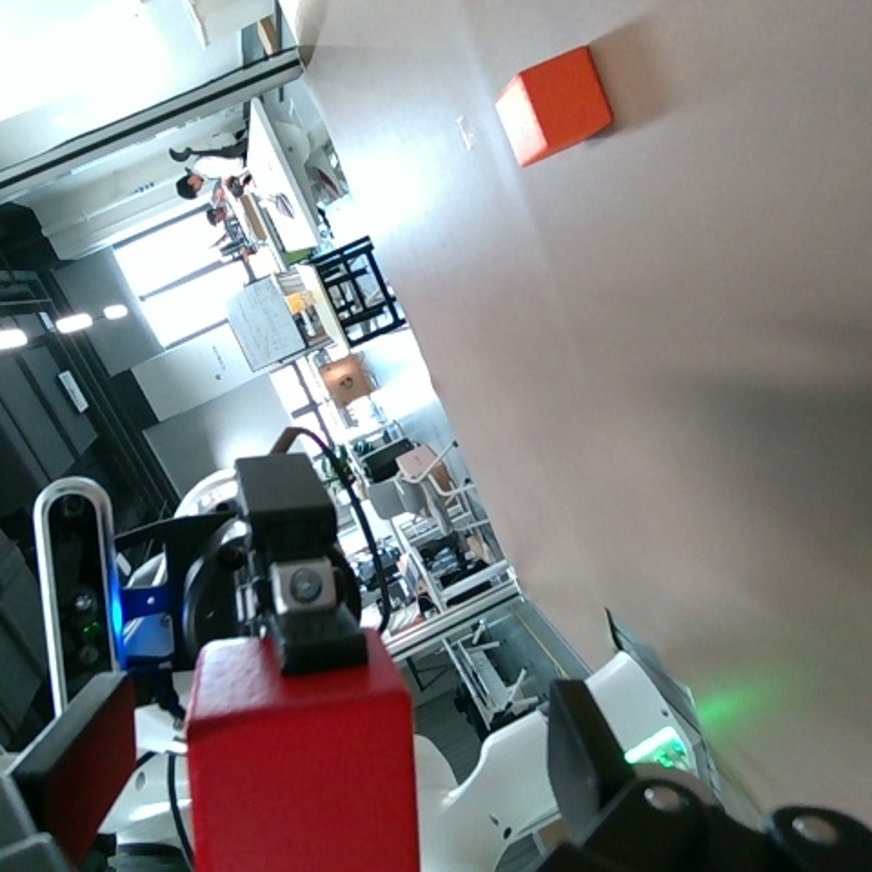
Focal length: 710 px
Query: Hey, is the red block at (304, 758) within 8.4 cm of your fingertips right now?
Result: yes
